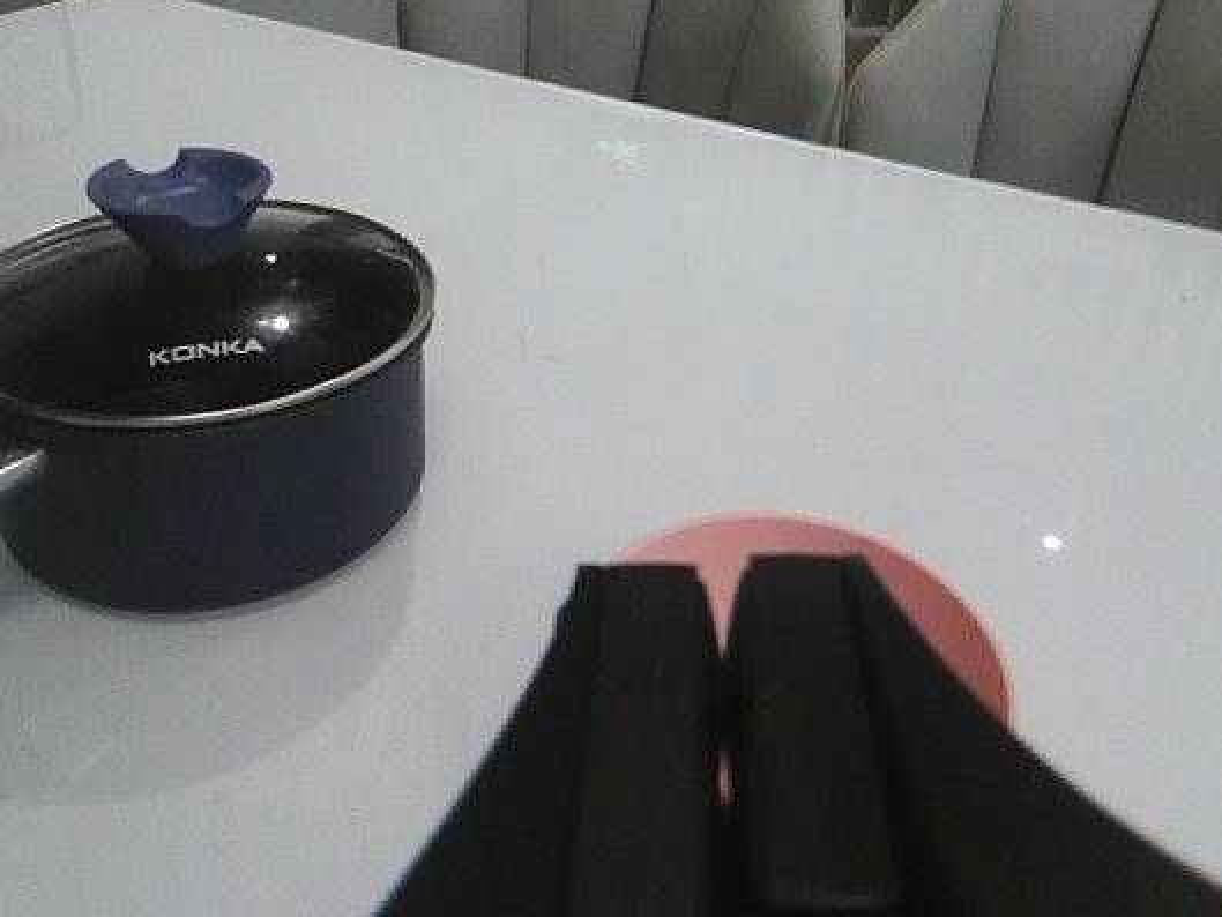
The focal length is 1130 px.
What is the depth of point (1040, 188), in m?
1.113
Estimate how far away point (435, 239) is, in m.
0.701
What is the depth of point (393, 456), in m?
0.430
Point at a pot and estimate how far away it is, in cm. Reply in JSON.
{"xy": [197, 391], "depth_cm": 37.9}
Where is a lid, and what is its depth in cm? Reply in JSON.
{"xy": [88, 329], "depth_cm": 40.9}
